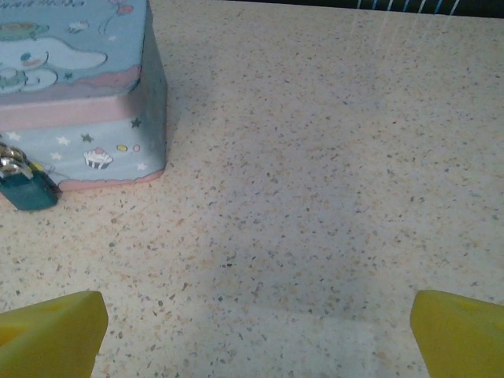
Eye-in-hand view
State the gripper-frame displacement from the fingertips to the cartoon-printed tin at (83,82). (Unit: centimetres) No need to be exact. left by 9 cm, up by 5 cm and forward by 11 cm
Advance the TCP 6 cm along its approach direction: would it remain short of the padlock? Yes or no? yes
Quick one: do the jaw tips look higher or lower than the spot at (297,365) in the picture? higher
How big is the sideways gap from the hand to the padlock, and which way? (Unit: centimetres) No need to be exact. left by 14 cm
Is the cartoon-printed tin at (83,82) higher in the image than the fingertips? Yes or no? yes
